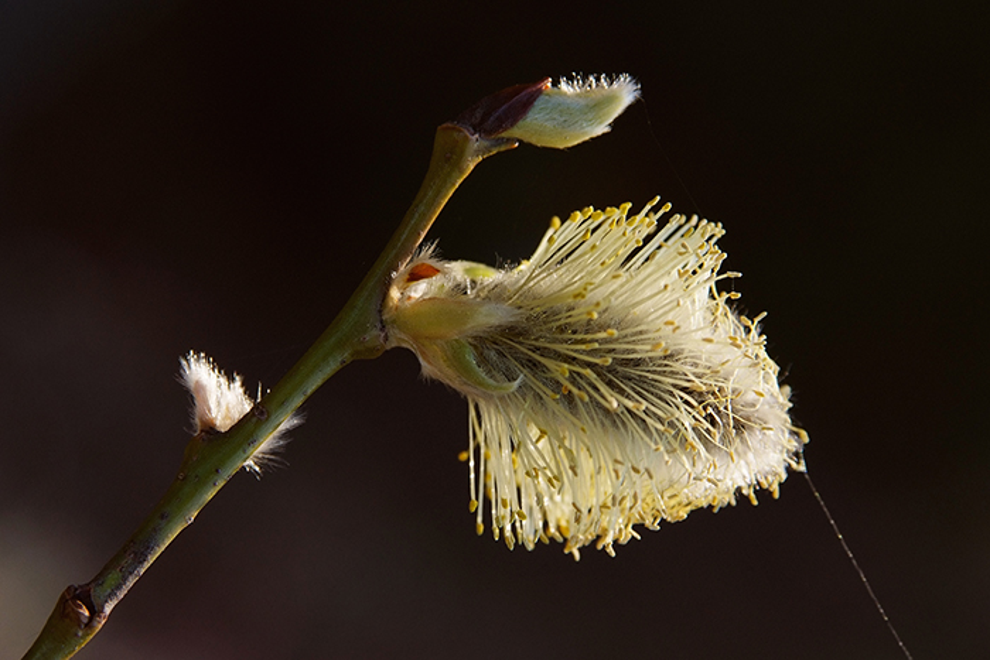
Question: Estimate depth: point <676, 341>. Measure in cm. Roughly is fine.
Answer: 8 cm

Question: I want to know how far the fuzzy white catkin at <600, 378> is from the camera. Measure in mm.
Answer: 84 mm

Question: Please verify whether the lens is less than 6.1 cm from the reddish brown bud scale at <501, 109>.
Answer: no

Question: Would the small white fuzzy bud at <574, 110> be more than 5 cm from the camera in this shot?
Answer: yes

